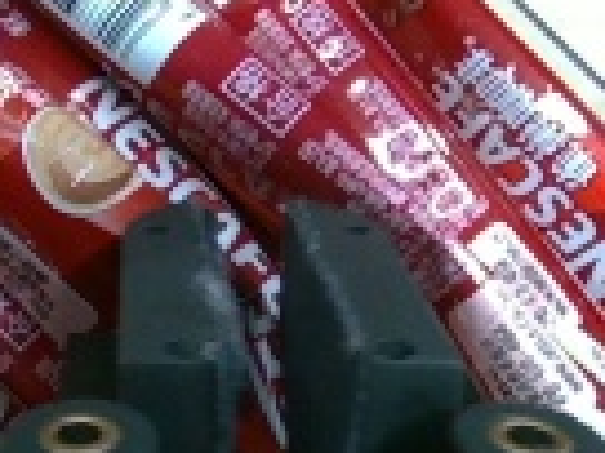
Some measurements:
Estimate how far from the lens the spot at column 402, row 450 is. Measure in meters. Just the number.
0.075

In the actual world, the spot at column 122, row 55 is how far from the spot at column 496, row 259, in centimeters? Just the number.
5.0

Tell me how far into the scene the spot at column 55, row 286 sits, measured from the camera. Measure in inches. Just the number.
4.1

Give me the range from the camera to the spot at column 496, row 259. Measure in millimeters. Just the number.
112

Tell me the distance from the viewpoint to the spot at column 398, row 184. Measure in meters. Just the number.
0.114

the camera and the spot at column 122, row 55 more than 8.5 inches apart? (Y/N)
N

